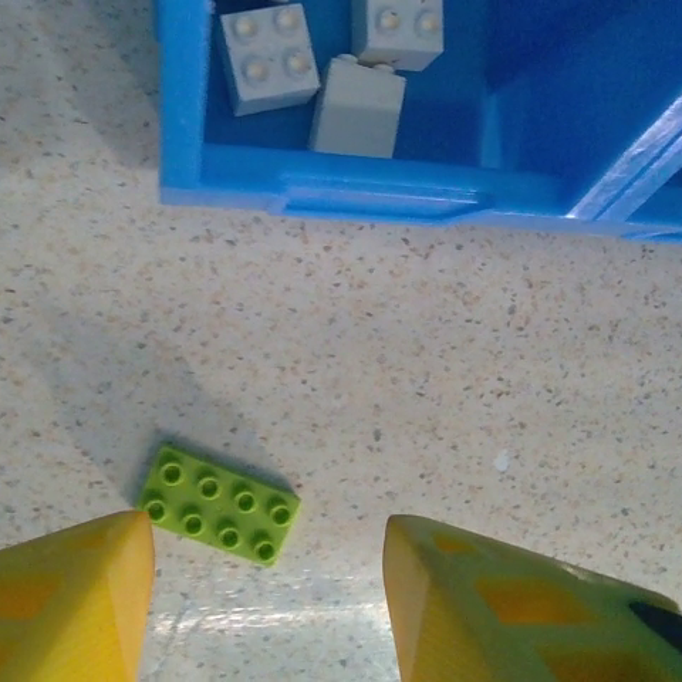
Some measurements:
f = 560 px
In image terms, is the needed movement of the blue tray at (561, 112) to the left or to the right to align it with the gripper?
left
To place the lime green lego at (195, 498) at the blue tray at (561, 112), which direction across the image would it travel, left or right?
right
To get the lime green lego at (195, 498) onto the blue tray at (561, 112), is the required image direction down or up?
up
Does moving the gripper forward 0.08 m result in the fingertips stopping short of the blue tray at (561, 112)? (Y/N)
Y.
